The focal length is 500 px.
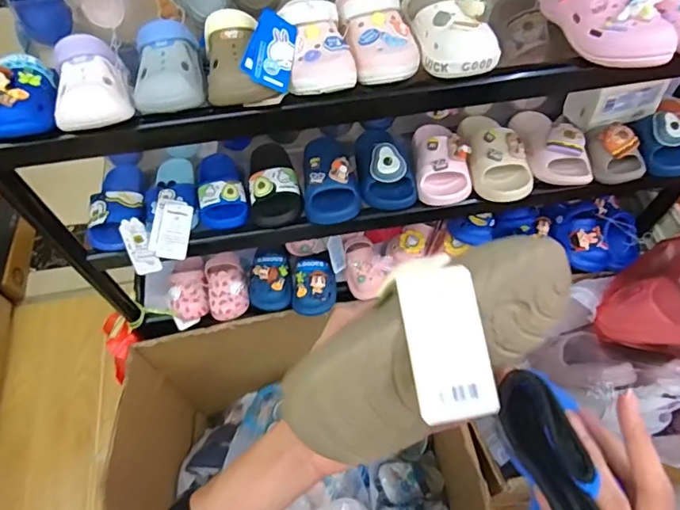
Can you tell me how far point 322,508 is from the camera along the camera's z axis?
1.089 metres

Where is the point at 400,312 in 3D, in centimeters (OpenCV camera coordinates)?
(3.5, 3.4, 29.0)

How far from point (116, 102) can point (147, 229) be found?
282mm

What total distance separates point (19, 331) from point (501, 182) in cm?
167.6

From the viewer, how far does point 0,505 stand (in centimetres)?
151.5

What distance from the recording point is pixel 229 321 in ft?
3.266

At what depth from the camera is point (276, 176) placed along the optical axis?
2.691 feet

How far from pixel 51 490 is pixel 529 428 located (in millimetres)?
1776

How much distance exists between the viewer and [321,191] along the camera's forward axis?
31.85 inches

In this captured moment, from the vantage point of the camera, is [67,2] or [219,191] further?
[219,191]

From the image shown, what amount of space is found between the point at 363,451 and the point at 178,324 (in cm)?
74.1

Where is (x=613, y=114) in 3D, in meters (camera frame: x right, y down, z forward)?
(0.480, -0.247, 0.870)

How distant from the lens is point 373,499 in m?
1.096

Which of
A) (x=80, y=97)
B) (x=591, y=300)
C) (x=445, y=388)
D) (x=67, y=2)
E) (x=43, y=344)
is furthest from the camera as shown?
(x=43, y=344)

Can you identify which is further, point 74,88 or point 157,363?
point 157,363

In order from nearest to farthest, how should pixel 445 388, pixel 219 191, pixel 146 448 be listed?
pixel 445 388 → pixel 219 191 → pixel 146 448

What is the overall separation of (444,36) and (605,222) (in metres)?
0.624

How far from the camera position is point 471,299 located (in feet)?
0.960

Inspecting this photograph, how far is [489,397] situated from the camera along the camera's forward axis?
0.282 meters

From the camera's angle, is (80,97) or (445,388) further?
(80,97)

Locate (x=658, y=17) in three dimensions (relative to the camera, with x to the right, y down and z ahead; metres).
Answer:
(0.364, -0.271, 0.566)

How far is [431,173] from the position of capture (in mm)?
817

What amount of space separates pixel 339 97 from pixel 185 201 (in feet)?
1.173
